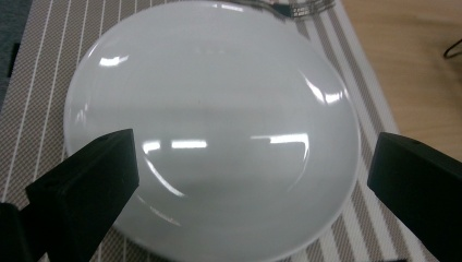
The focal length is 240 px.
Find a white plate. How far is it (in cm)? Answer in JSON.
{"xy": [199, 74], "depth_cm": 18.7}
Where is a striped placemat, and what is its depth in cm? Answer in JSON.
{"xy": [367, 237], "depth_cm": 16.4}
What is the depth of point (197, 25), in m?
0.20
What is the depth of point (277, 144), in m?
0.18
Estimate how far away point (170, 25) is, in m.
0.19
